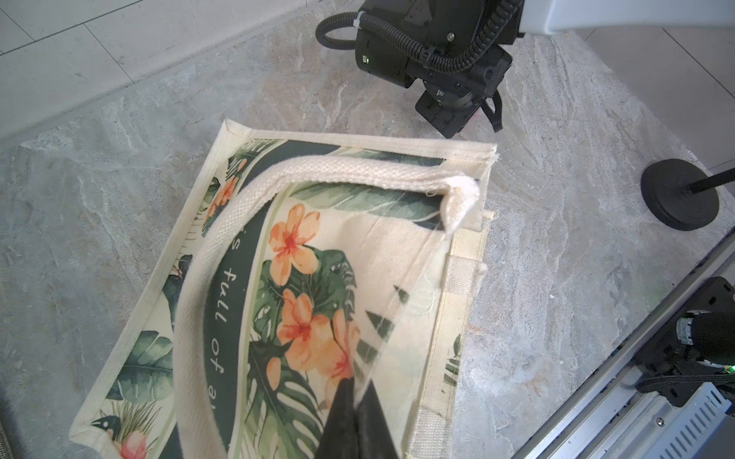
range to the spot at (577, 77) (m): 0.475
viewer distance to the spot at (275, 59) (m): 0.419
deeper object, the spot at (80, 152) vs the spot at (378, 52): spot at (80, 152)
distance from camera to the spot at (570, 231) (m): 0.398
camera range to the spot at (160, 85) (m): 0.389
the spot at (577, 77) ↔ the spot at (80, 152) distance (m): 0.815
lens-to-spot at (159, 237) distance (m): 0.337
